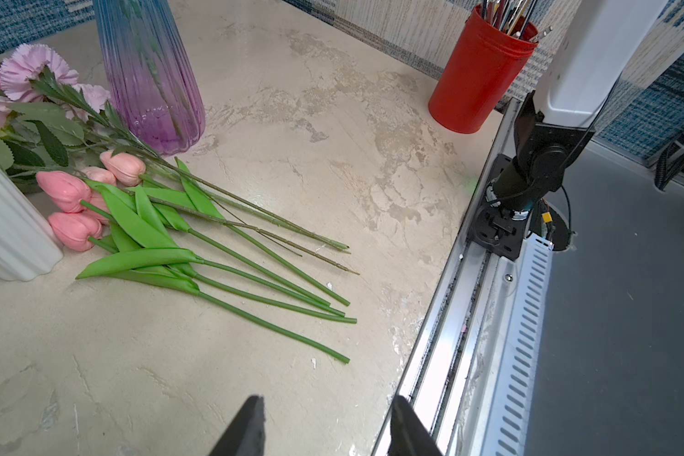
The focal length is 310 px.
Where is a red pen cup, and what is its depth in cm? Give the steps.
Location: (488, 57)
Opposite edges: (450, 57), (510, 85)
Span in pixels = √((510 - 450)² + (85 - 57)²) = 66 px
Actual span ≈ 10.4 cm
Depth = focal length · actual span / span in pixels = 310 · 10.4 / 66 = 48.8 cm
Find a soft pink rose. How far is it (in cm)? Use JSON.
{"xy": [27, 60], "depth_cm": 32.8}
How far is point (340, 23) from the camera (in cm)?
75.7
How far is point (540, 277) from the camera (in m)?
0.416
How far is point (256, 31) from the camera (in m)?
0.629
